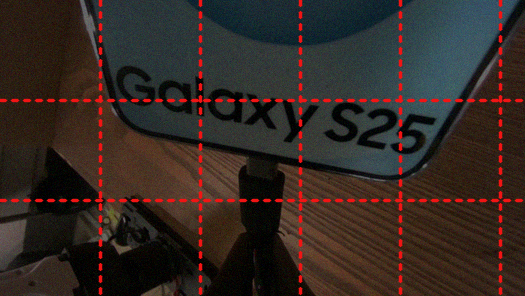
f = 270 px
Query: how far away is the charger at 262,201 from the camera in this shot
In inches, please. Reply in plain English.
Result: The charger at 262,201 sits about 3.3 inches away.
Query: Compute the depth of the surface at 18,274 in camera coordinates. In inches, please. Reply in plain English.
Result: About 10.0 inches.
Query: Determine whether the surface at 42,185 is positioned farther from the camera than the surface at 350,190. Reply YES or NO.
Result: YES.
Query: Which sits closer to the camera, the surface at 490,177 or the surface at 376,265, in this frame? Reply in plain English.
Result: The surface at 490,177 is nearer the lens.
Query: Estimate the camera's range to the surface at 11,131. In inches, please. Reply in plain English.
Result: 24.8 inches from the camera.
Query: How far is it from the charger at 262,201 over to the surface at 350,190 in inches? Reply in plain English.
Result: Roughly 8.5 inches in a straight line.
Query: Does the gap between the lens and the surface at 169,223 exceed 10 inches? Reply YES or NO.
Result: YES.
